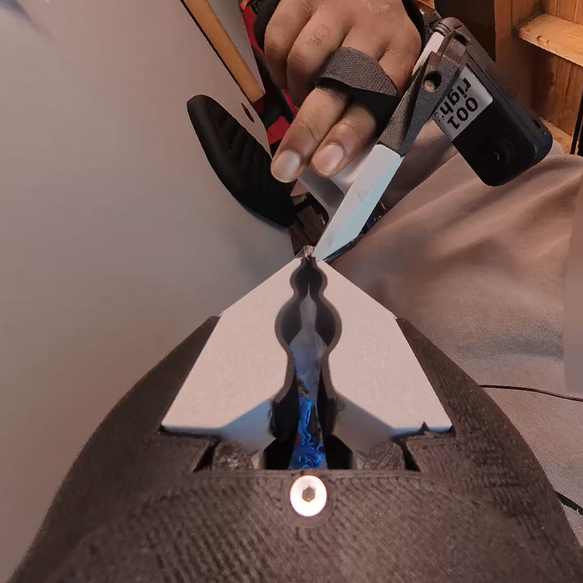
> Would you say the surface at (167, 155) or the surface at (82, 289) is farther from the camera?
The surface at (167, 155).
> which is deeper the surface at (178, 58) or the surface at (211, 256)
The surface at (178, 58).
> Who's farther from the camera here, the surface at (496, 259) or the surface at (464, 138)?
The surface at (496, 259).
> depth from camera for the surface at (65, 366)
10.5 cm.
